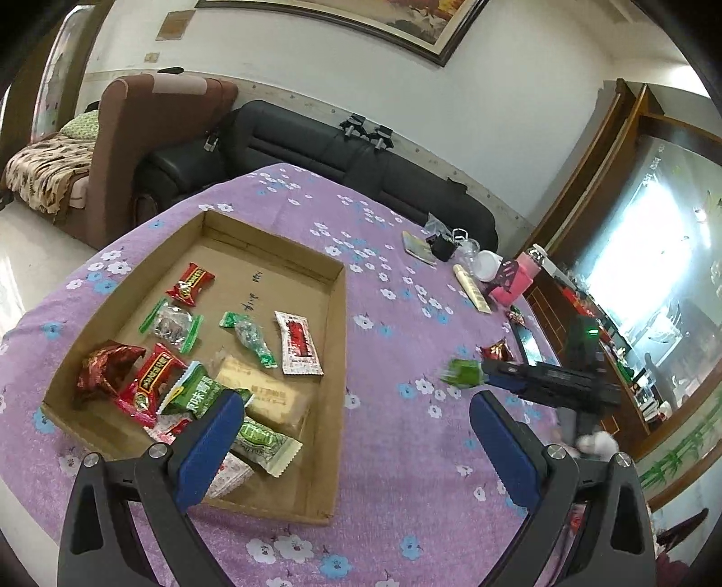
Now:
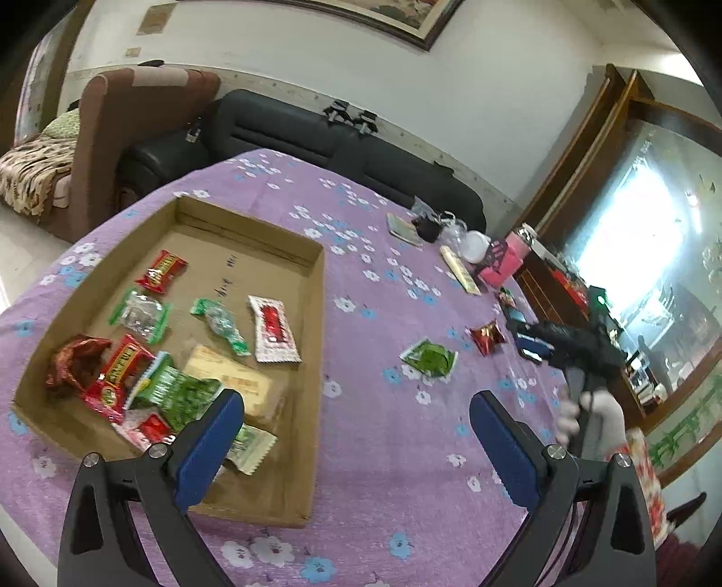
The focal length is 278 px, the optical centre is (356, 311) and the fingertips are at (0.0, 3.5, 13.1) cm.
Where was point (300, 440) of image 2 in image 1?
[323, 447]
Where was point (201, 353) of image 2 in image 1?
[231, 364]
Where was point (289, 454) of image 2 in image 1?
[312, 459]
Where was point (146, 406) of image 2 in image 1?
[180, 412]
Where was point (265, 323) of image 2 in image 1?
[291, 338]
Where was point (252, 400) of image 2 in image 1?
[279, 409]
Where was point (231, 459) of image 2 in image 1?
[260, 463]
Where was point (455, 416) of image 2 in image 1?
[464, 430]
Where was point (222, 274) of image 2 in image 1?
[248, 288]
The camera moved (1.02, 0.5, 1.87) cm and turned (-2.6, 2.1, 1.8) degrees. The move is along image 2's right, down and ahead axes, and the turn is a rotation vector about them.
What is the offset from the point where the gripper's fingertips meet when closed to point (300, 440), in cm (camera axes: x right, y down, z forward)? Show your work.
In image 1: (323, 447)
Lens distortion: too large to triangulate
Depth by eye ~ 17.1 cm
Right of the camera ~ -3.8 cm
Down from the camera ~ 8.8 cm
Offset = (right, down, depth) - fingertips = (-3.8, 8.8, 17.1) - (0.0, 3.5, 13.1) = (-3.8, 5.3, 4.0) cm
Between the fingers? no
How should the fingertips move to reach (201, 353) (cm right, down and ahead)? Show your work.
In image 1: (231, 364)
Lens distortion: too large to triangulate
Depth by eye ~ 18.4 cm
Right of the camera ~ -11.6 cm
Down from the camera ~ 3.1 cm
Offset = (right, down, depth) - fingertips = (-11.6, 3.1, 18.4) - (0.0, 3.5, 13.1) = (-11.6, -0.4, 5.3) cm
Between the fingers? no
